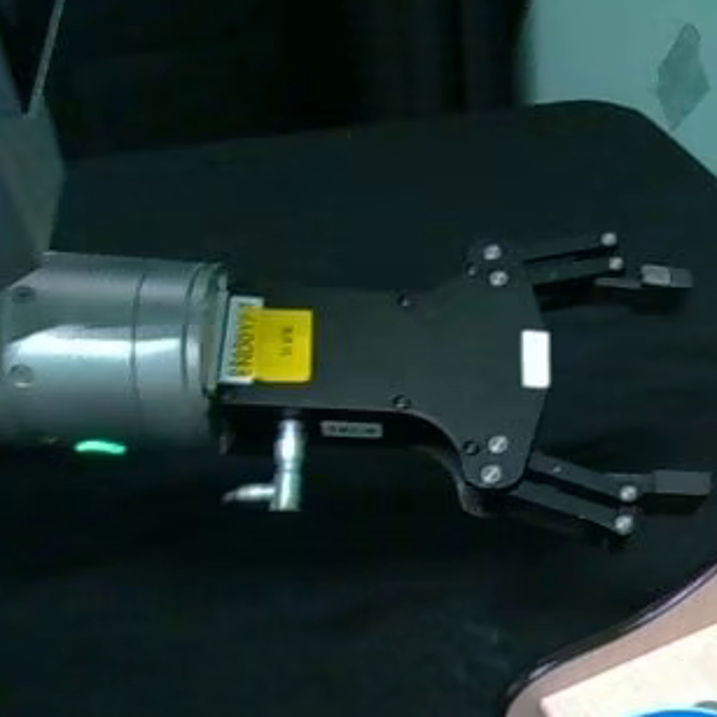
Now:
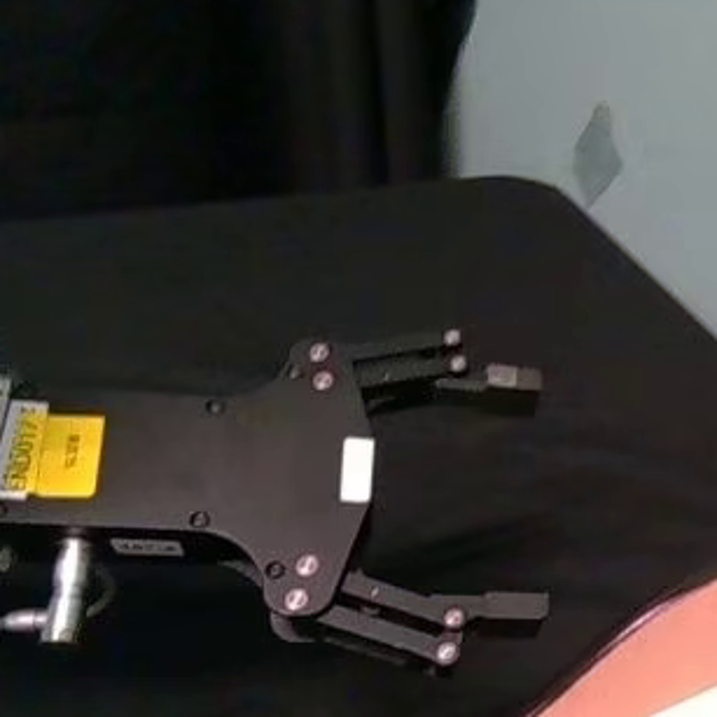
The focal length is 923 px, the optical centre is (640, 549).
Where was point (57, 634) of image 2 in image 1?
[284, 503]
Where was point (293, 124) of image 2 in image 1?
[374, 54]
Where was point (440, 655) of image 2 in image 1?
[618, 525]
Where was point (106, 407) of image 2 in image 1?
[312, 302]
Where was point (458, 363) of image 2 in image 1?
[616, 262]
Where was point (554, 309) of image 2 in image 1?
[647, 230]
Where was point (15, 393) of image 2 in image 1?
[233, 290]
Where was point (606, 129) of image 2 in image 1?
[692, 51]
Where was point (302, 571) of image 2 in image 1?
[494, 448]
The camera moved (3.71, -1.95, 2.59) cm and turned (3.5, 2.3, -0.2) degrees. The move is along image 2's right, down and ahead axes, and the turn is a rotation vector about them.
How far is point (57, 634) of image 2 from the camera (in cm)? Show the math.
In image 1: (284, 503)
Lens distortion: too large to triangulate
Depth by eye ≈ 23.5 cm
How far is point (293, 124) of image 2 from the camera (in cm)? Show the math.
In image 1: (374, 54)
Lens distortion: small
With the camera's turn undone = (374, 54) rotated by (-3.5, -2.3, 0.2) degrees = (344, 118)
Disparity in x = 344 − 293 = 51 px
Pixels from centre = 344 − 640 = -296 px
Depth = (focal length × move right − pixels from centre × move ahead) ÷ disparity = (923 × 3.71 − (-296) × 2.59) ÷ 51 = (3424.33 − (-766.64)) ÷ 51 = 4190.97 ÷ 51 = 82.2 cm
